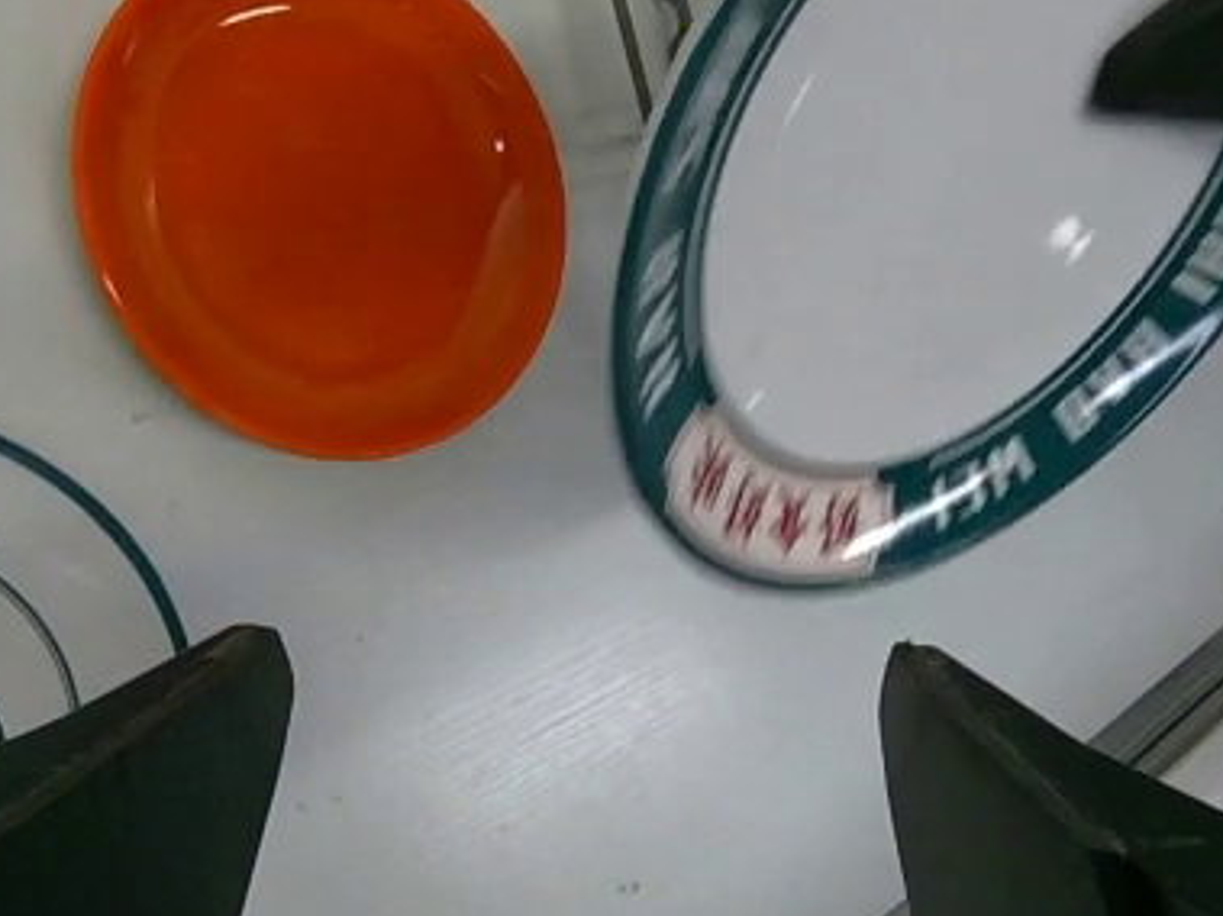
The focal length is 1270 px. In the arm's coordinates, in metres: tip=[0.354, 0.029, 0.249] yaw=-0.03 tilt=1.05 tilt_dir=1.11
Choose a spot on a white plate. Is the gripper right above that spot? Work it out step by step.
White plate: pixel (918, 285)
Spot straight below the gripper: (93, 599)
Gap right in the image ≈ 0.102 m
Gap up in the image ≈ 0.065 m
Image right, in the arm's axes = (cos(yaw), sin(yaw)) = (cos(-0.03), sin(-0.03)) = (1.000, -0.030)
Image up, in the arm's axes = (-sin(yaw), cos(yaw)) = (0.030, 1.000)
Move = gap right · image right + gap up · image up = 0.102 · (1.000, -0.030) + 0.065 · (0.030, 1.000) = (0.104, 0.062) m
Target = tip + move = (0.354, 0.029) + (0.104, 0.062) = (0.458, 0.091) m
Distance to move = √(0.104² + 0.062²) = 0.121 m
Lined up (within 0.02 m)? 0.121 ≥ 0.02, so no
